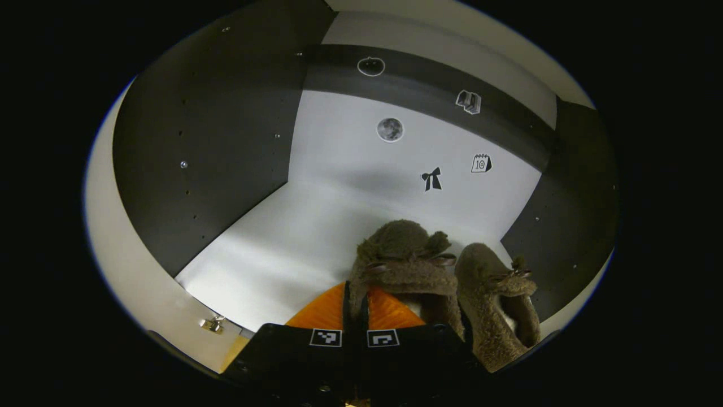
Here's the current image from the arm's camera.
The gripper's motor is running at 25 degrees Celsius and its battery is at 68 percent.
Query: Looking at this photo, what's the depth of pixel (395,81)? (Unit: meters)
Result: Around 0.204 metres
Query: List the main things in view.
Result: In view are a black gripper with orange fingers and two square markers, two fuzzy brown items, dark side walls, and a white back wall with small pictures such as a moon, a bow and a calendar.
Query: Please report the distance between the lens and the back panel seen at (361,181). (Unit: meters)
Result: Around 0.315 metres
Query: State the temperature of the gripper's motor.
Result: The gripper's motor is running at 25 degrees Celsius.
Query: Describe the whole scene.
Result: A wide-angle camera looks past a black gripper with orange fingers into a box-like space with a white back and base and dark side walls. Two fuzzy brown items shaped like animal heads are at the gripper, and small pictures, including a moon and a bow, are on the back wall and the dark band above.
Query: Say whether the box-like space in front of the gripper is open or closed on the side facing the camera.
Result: Open
